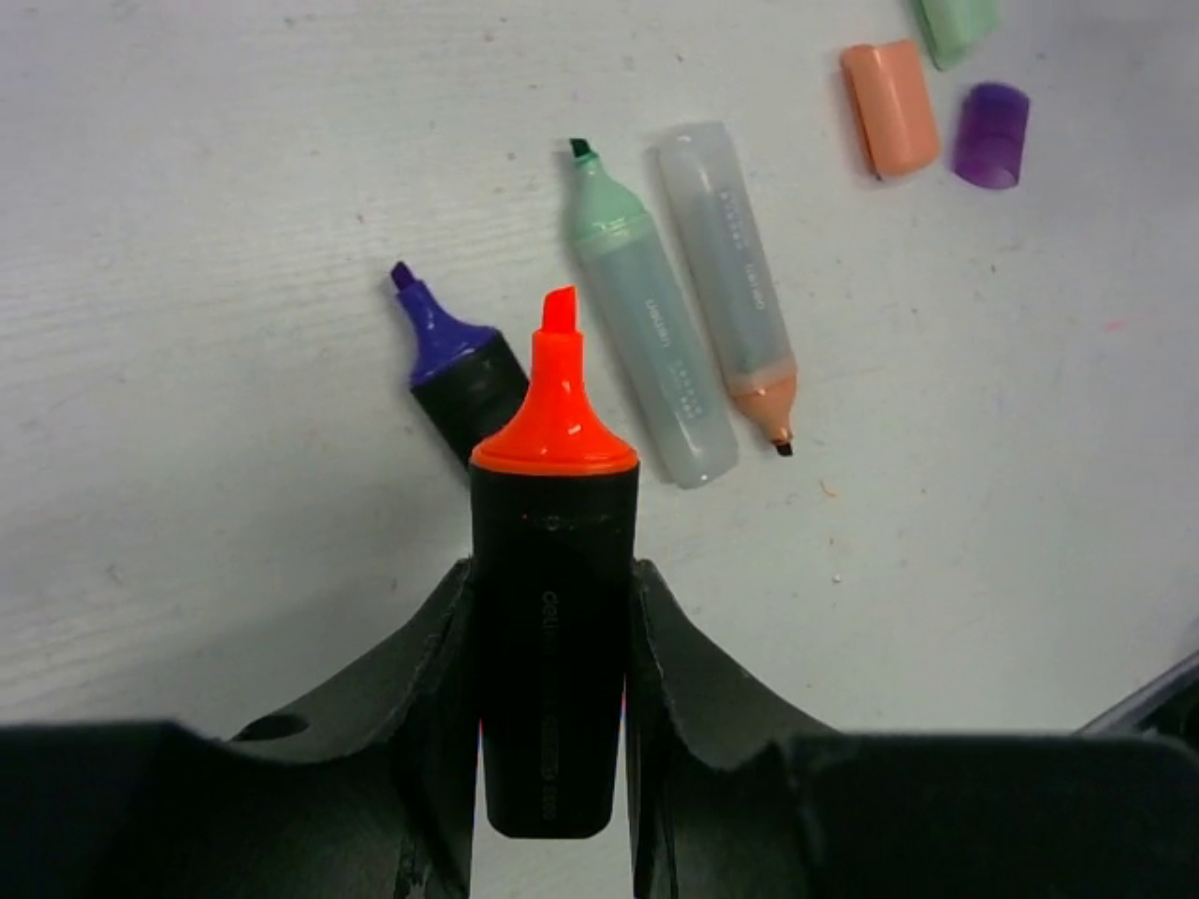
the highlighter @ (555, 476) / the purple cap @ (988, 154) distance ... 0.23 meters
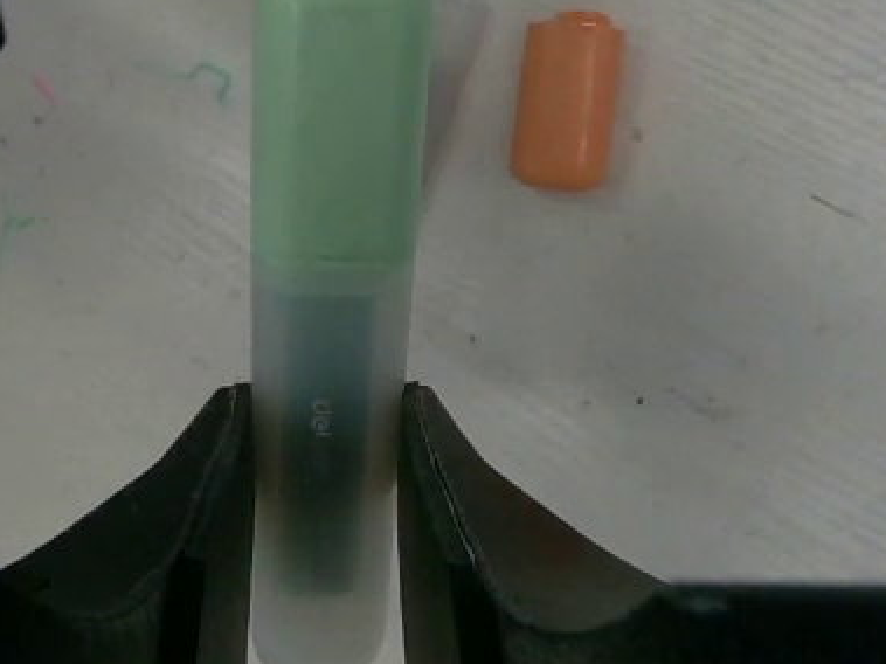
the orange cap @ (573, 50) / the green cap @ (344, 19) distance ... 0.12 meters
